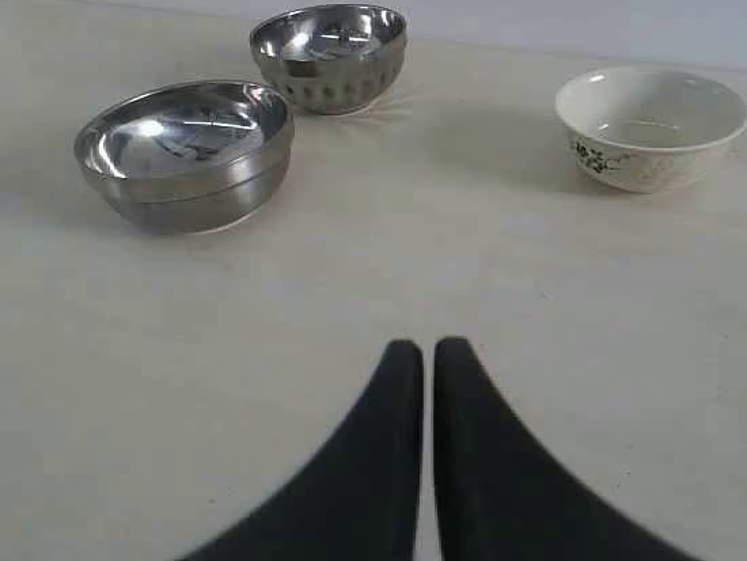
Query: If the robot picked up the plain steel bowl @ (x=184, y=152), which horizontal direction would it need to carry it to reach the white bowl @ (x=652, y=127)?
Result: right
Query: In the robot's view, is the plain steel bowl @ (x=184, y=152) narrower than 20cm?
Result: Yes
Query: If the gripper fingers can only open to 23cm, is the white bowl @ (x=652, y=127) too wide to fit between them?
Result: No
